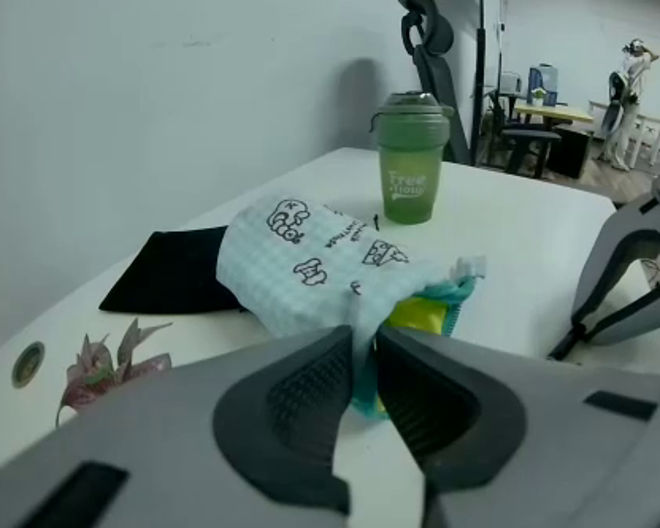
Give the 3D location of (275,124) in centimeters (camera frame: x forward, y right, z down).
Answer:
(48.2, -13.3, -31.1)

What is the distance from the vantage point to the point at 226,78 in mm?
359

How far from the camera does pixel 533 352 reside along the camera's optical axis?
0.14m

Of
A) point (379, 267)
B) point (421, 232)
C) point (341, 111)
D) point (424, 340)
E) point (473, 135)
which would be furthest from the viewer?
point (473, 135)

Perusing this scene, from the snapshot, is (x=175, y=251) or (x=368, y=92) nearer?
(x=175, y=251)

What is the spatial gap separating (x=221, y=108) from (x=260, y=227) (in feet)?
1.23

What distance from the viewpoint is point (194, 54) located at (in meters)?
0.30

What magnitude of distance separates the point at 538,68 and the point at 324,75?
1.96m

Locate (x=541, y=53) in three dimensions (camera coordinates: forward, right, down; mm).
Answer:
(1971, 3404, -3263)

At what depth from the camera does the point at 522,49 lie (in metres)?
2.15

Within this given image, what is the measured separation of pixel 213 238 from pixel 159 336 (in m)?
0.15

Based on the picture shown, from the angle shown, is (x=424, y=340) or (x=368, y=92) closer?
(x=424, y=340)

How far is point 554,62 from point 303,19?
184.41 inches

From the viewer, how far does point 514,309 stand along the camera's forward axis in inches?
6.80

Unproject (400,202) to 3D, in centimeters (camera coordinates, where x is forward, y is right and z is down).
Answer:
(26.7, 8.3, -7.2)

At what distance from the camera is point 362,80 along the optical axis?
620mm

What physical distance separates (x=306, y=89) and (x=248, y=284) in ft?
1.82

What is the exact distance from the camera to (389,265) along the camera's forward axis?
0.14 m

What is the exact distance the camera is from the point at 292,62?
43.6 centimetres

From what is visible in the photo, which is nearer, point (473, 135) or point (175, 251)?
point (175, 251)

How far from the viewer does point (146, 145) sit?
321mm

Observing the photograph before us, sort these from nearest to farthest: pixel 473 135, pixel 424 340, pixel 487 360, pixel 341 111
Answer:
pixel 487 360
pixel 424 340
pixel 341 111
pixel 473 135

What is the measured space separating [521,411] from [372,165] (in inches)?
18.96
